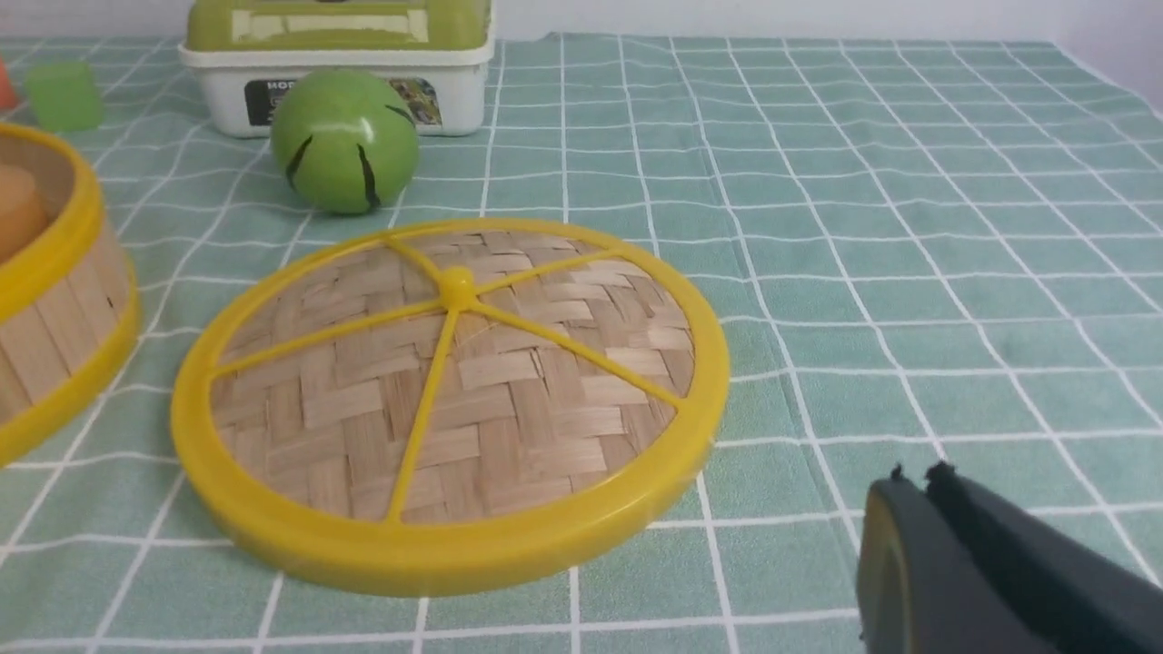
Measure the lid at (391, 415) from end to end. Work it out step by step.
Actual size ≈ 20.8 cm
Opposite edges: (174, 441), (728, 375)
Apparent size = √((728 - 174)² + (441 - 375)²) = 558 px
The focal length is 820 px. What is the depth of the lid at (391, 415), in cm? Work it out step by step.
Distance from the camera = focal length · actual size / apparent size = 820 · 20.8 / 558 = 30.6 cm
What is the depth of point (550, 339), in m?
0.324
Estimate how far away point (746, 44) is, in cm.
71.1
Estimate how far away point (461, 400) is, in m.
0.299
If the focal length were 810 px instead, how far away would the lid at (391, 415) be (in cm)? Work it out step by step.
Distance from the camera = focal length · actual size / apparent size = 810 · 20.8 / 558 = 30.2 cm
